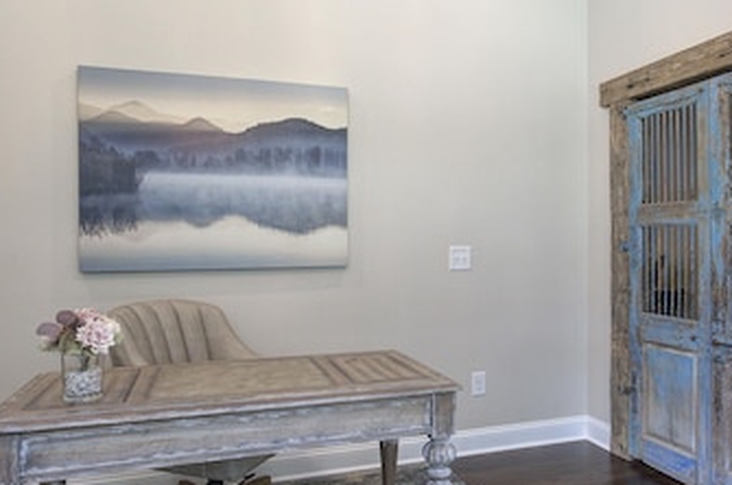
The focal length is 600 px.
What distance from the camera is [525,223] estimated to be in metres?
3.60

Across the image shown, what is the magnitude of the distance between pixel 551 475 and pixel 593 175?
1.80m

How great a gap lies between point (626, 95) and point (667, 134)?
38cm

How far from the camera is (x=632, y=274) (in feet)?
11.0

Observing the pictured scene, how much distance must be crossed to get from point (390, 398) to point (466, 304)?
1.73 metres

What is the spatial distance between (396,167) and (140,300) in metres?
1.48

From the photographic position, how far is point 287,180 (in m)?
3.14

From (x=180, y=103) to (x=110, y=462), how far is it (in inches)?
73.8

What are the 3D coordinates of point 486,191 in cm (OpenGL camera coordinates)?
(73, 31, -352)

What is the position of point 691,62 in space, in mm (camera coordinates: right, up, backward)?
(1630, 899, -2863)

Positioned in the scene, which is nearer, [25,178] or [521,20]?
[25,178]

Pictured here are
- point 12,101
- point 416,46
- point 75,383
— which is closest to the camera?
point 75,383

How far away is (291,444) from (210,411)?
0.84 ft

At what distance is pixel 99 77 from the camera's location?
2932 mm

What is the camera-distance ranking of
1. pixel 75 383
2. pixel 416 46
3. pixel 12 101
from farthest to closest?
pixel 416 46 → pixel 12 101 → pixel 75 383

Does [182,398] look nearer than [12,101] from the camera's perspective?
Yes

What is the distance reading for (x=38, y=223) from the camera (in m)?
2.91

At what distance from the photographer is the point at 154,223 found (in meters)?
2.98

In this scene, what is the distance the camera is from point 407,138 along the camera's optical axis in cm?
338

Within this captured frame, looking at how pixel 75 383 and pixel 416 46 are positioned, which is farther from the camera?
pixel 416 46

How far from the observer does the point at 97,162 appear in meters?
2.92

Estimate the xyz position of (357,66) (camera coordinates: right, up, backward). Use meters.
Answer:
(-0.03, 0.96, -3.30)

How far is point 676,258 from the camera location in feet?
9.94
